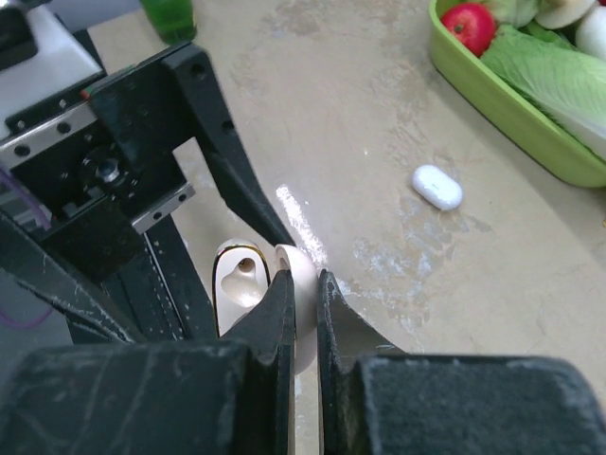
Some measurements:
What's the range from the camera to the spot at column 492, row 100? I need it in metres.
around 0.468 metres
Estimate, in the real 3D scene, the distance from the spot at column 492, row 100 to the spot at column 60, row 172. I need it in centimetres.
around 47.5 centimetres
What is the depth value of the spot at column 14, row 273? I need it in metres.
around 0.158 metres
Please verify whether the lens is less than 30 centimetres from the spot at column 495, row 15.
no
